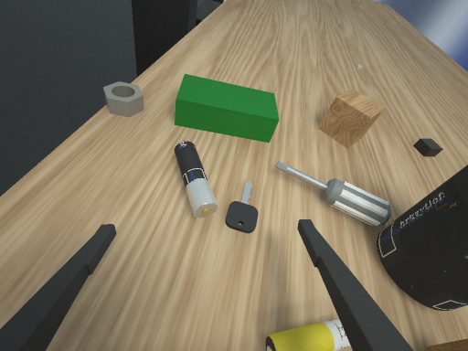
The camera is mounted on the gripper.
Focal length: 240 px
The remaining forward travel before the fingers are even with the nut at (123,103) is 0.117 m.
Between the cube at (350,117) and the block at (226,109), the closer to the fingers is the block.
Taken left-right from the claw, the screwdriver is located 0.110 m to the right.
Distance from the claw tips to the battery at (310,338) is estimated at 0.080 m.
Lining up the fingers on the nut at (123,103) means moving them 0.081 m to the left and 0.054 m up.
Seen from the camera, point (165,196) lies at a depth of 0.184 m.
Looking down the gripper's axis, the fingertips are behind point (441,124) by 0.251 m.
